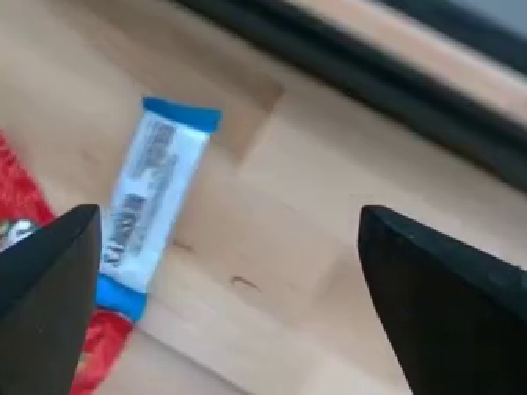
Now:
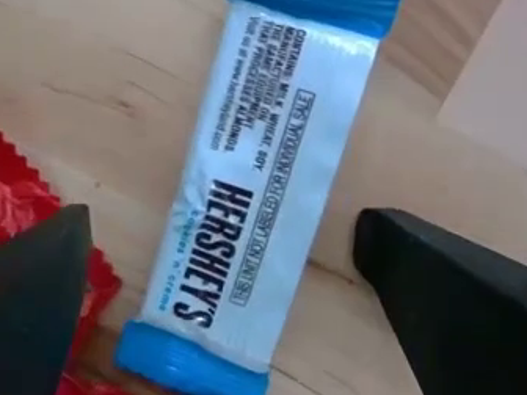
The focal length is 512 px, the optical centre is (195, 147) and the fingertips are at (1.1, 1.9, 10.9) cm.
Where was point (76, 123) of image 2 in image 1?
[60, 161]
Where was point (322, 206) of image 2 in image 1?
[176, 209]
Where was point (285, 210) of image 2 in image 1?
[159, 210]
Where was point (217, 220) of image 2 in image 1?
[127, 213]
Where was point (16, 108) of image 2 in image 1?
[28, 151]
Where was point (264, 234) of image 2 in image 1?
[149, 221]
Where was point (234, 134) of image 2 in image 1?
[141, 172]
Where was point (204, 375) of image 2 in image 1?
[112, 295]
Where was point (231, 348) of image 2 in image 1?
[128, 280]
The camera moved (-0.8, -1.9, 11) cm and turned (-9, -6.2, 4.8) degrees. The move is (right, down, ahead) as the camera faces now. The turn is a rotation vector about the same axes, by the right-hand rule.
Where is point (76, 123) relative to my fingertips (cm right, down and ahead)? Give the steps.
In image 1: (60, 161)
Lens distortion: small
Corrected for the turn = (60, 161) rotated by (9, 6.2, -4.8) degrees = (115, 90)
Disparity in x = 115 - 76 = 39 px
Pixels from centre = 115 - 195 = -80 px
Depth = (focal length * move right - pixels from centre * move ahead) / disparity = (512 * (-0.8) - (-80) * 11) / 39 = (-409.6 - (-880)) / 39 = 470.4 / 39 = 12.1 cm
Right of the camera = (x - centre x) * depth / focal length = (76 - 195) * 12.1 / 512 = -2.8 cm
Down from the camera = (y - centre y) * depth / focal length = (123 - 147) * 12.1 / 512 = -0.6 cm
Offset = (right, down, depth) - fingertips = (-2.8, -0.6, 12.1) - (1.1, 1.9, 10.9) = (-3.9, -2.5, 1.2) cm
Would the fingertips close on that exact spot? no
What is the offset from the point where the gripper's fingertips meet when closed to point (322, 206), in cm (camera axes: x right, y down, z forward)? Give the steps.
In image 1: (176, 209)
Lens distortion: small
Corrected for the turn = (176, 209) rotated by (9, 6.2, -4.8) degrees = (233, 127)
Disparity in x = 233 - 322 = -89 px
Pixels from centre = 233 - 195 = 38 px
Depth = (focal length * move right - pixels from centre * move ahead) / disparity = (512 * (-0.8) - 38 * 11) / (-89) = (-409.6 - 418) / (-89) = -827.6 / (-89) = 9.3 cm
Right of the camera = (x - centre x) * depth / focal length = (322 - 195) * 9.3 / 512 = 2.3 cm
Down from the camera = (y - centre y) * depth / focal length = (206 - 147) * 9.3 / 512 = 1.1 cm
Offset = (right, down, depth) - fingertips = (2.3, 1.1, 9.3) - (1.1, 1.9, 10.9) = (1.2, -0.8, -1.6) cm
Would the fingertips close on that exact spot? maybe
